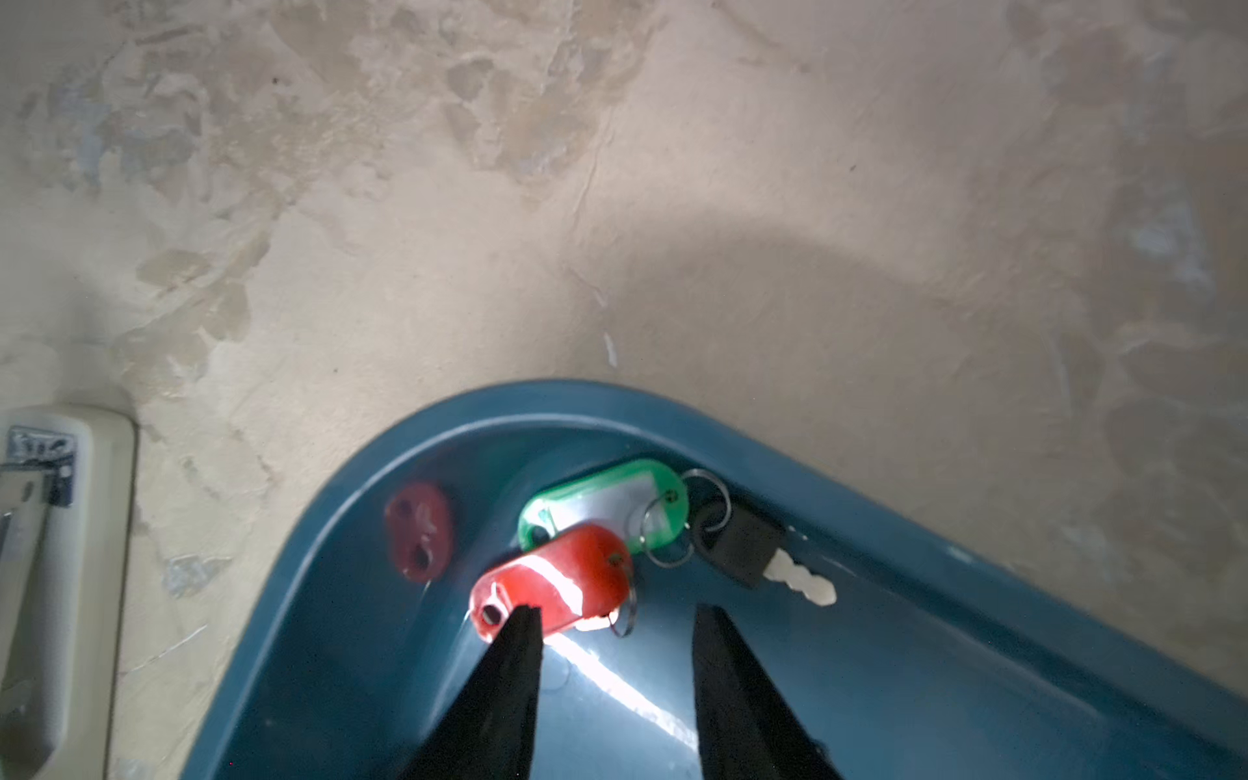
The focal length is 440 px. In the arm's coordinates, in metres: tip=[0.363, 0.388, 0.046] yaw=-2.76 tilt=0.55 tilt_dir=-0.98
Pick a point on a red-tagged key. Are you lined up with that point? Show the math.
Red-tagged key: at (554, 587)
Where the gripper would land: (629, 596)
Error right in the image ≈ -0.021 m
Error up in the image ≈ 0.002 m
Image right, in the arm's axes = (cos(yaw), sin(yaw)) = (cos(-2.76), sin(-2.76)) = (-0.928, -0.372)
Image up, in the arm's axes = (-sin(yaw), cos(yaw)) = (0.372, -0.928)
Move = error right × image right + error up × image up = -0.021 × (-0.928, -0.372) + 0.002 × (0.372, -0.928) = (0.020, 0.006) m
Goal = tip + move = (0.363, 0.388) + (0.020, 0.006) = (0.383, 0.394) m
Length of the move = √(0.020² + 0.006²) = 0.021 m
Lined up (within 0.02 m)? 0.021 ≥ 0.02, so no
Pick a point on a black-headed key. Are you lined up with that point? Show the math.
Black-headed key: at (744, 543)
Where the gripper would land: (629, 596)
Error right in the image ≈ 0.030 m
Error up in the image ≈ 0.015 m
Image right, in the arm's axes = (cos(yaw), sin(yaw)) = (cos(-2.76), sin(-2.76)) = (-0.928, -0.372)
Image up, in the arm's axes = (-sin(yaw), cos(yaw)) = (0.372, -0.928)
Move = error right × image right + error up × image up = 0.030 × (-0.928, -0.372) + 0.015 × (0.372, -0.928) = (-0.022, -0.025) m
Goal = tip + move = (0.363, 0.388) + (-0.022, -0.025) = (0.341, 0.363) m
Length of the move = √((-0.022)² + (-0.025)²) = 0.033 m
Lined up (within 0.02 m)? 0.033 ≥ 0.02, so no
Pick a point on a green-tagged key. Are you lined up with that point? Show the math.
Green-tagged key: at (601, 503)
Where the gripper would land: (629, 596)
Error right in the image ≈ -0.008 m
Error up in the image ≈ 0.024 m
Image right, in the arm's axes = (cos(yaw), sin(yaw)) = (cos(-2.76), sin(-2.76)) = (-0.928, -0.372)
Image up, in the arm's axes = (-sin(yaw), cos(yaw)) = (0.372, -0.928)
Move = error right × image right + error up × image up = -0.008 × (-0.928, -0.372) + 0.024 × (0.372, -0.928) = (0.016, -0.019) m
Goal = tip + move = (0.363, 0.388) + (0.016, -0.019) = (0.379, 0.369) m
Length of the move = √(0.016² + (-0.019)²) = 0.025 m
Lined up (within 0.02 m)? 0.025 ≥ 0.02, so no
